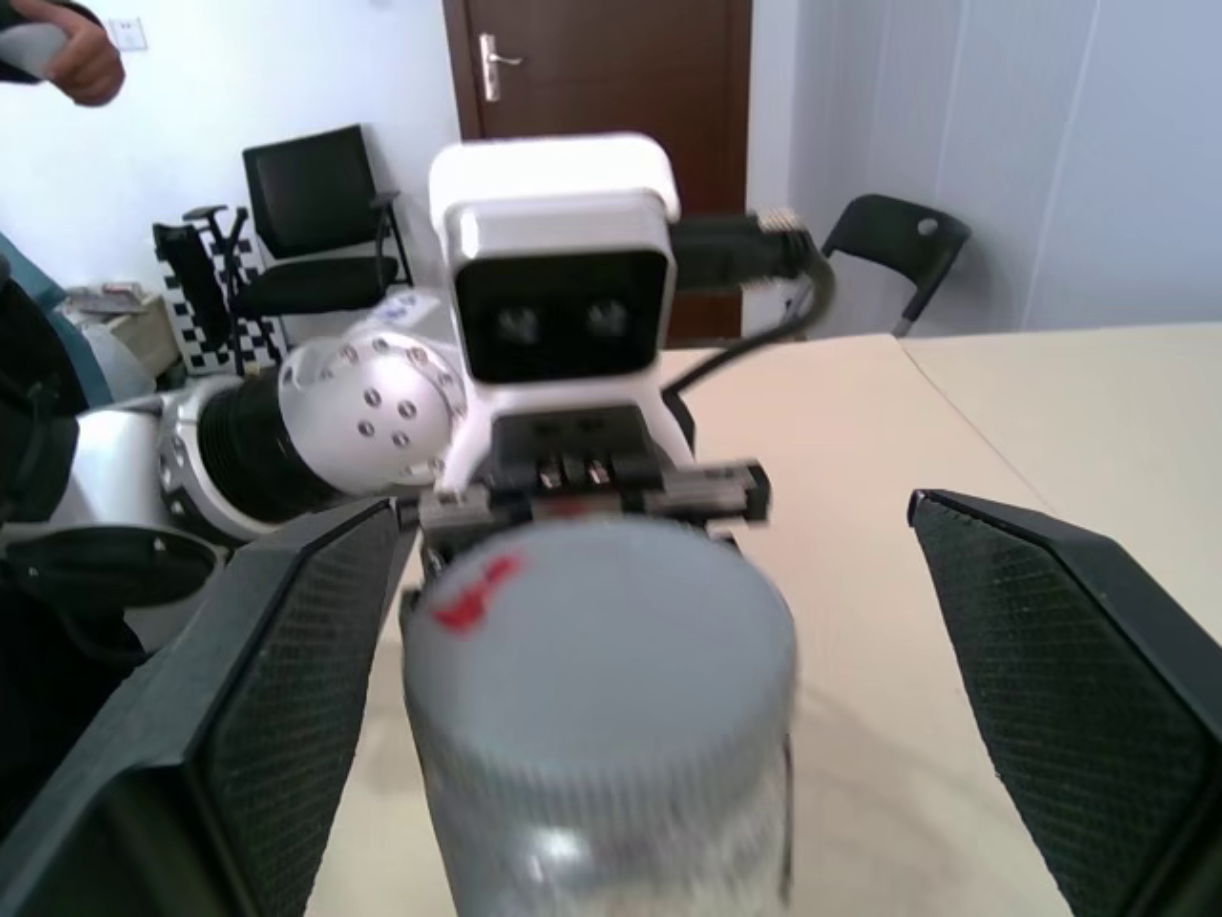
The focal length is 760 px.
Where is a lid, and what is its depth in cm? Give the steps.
Position in the image: (594, 619)
Endpoints: (405, 671), (795, 671)
Size in the image = 795 - 405 = 390 px
True size ≈ 4.5 cm
Depth = focal length · true size / size in the image = 760 · 4.5 / 390 = 8.8 cm
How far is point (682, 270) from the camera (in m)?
0.167
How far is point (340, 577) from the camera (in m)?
0.080
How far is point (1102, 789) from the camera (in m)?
0.066
